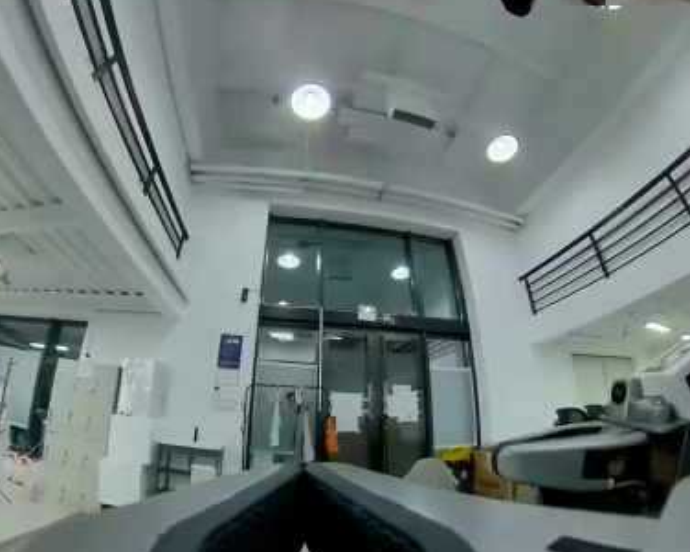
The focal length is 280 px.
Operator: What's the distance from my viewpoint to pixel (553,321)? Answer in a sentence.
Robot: As far as I can tell, pixel (553,321) is 4.16 meters from the camera.
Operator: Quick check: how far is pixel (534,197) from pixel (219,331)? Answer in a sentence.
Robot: The distance from pixel (534,197) to pixel (219,331) is 5.94 meters.
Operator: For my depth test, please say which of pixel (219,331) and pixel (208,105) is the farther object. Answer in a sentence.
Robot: Of pixel (219,331) and pixel (208,105), the more remote from the camera is pixel (208,105).
